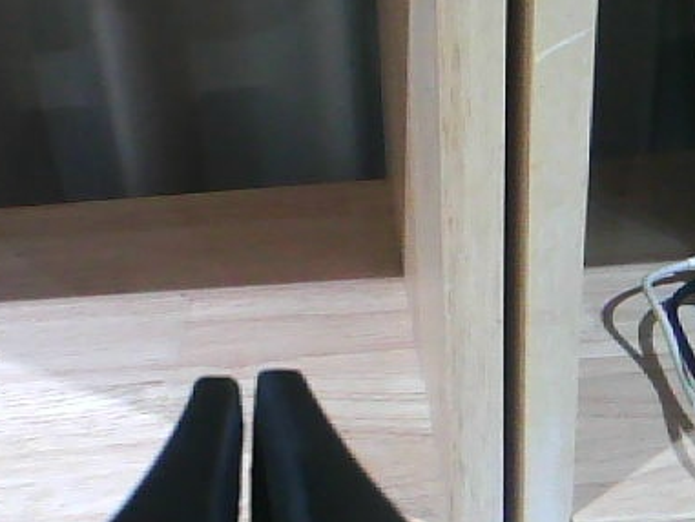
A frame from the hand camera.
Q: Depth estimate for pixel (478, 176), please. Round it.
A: 26 centimetres.
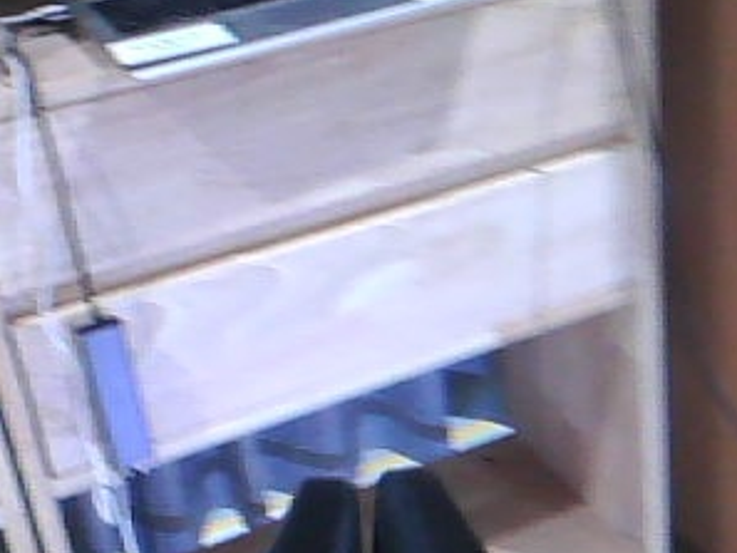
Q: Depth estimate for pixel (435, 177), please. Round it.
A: 101 centimetres.
